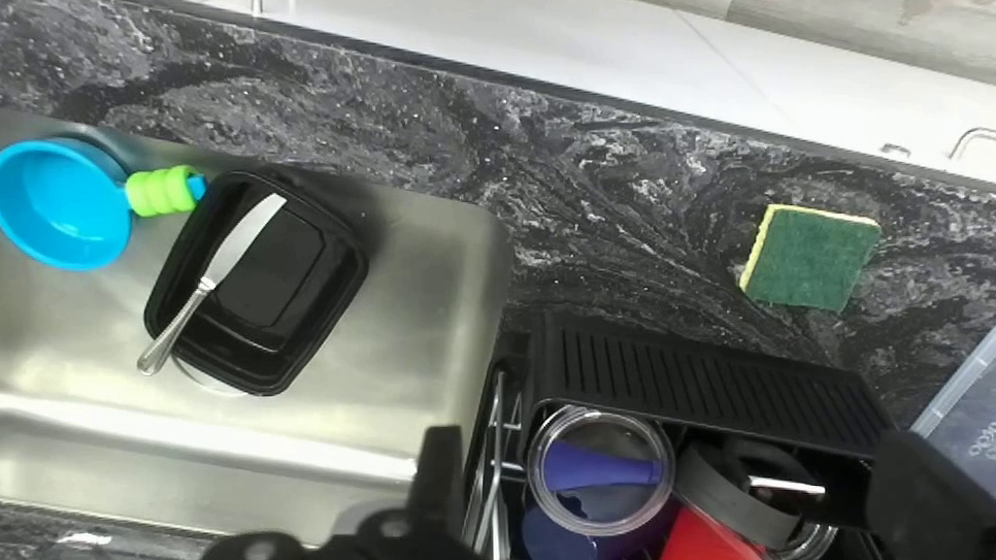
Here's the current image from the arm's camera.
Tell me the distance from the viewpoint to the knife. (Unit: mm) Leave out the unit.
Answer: 716
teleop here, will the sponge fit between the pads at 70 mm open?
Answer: No.
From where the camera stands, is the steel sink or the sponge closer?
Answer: sponge
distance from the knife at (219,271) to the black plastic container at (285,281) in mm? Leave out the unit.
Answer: 60
